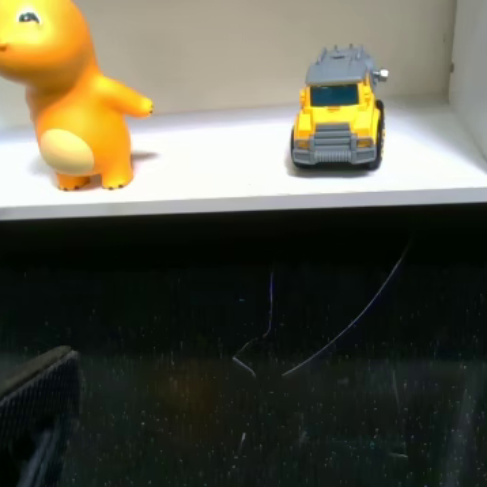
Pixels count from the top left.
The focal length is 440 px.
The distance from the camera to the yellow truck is 288 mm.
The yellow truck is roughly 58 mm across.
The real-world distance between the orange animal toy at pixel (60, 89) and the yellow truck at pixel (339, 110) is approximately 189 mm.
